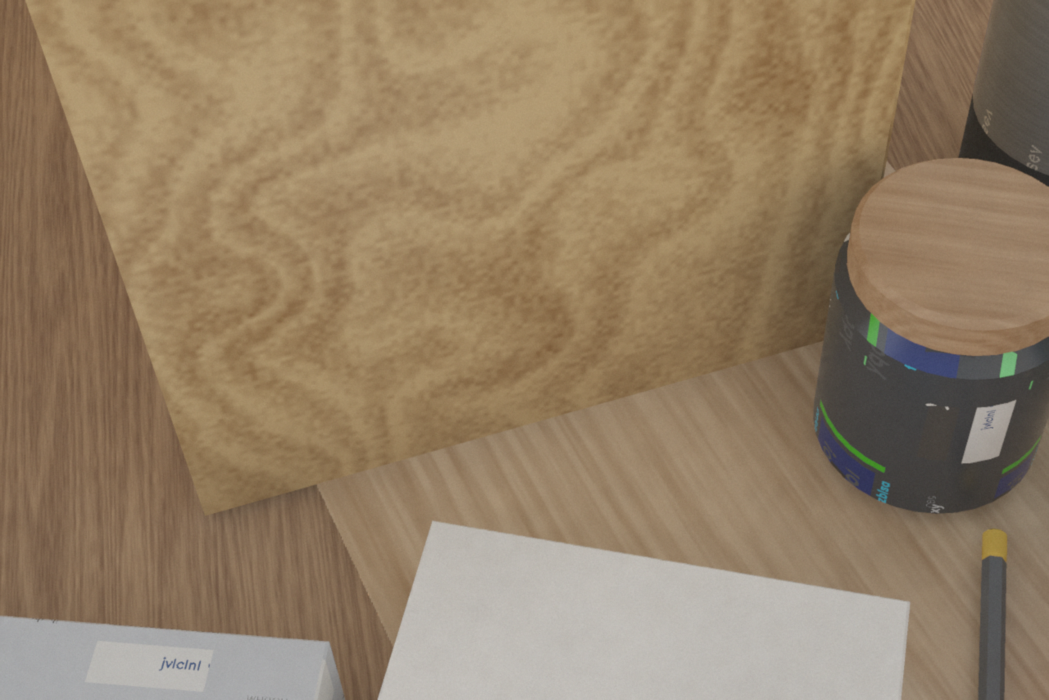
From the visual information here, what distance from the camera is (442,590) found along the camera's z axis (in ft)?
1.561

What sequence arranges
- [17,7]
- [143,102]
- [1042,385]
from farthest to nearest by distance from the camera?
[17,7] > [1042,385] > [143,102]

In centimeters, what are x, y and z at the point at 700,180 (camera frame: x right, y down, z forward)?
(5.1, -5.0, 48.8)

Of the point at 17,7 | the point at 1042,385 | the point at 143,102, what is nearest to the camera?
the point at 143,102

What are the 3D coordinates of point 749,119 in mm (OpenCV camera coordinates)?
(64, -66, 475)

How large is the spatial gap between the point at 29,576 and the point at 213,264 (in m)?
0.140

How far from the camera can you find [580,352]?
0.532 metres

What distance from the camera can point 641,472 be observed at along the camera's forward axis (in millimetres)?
539

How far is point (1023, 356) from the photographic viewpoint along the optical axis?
465 millimetres

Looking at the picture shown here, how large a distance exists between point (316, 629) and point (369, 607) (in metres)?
0.017

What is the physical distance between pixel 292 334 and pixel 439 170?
0.229 feet

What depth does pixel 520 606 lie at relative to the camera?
0.471 metres

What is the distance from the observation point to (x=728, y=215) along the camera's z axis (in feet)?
1.652

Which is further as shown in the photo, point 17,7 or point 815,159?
point 17,7

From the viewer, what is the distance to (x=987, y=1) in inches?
26.74

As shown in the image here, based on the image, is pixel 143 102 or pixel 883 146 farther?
pixel 883 146

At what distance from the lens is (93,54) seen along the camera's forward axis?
1.274ft

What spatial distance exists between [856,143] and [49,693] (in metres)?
0.280

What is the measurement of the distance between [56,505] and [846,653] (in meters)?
0.257

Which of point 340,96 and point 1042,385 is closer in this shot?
point 340,96

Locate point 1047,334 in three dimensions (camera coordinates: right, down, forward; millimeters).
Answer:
(145, -4, 462)

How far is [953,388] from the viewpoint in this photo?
46.8cm

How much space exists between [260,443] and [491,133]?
0.437 ft
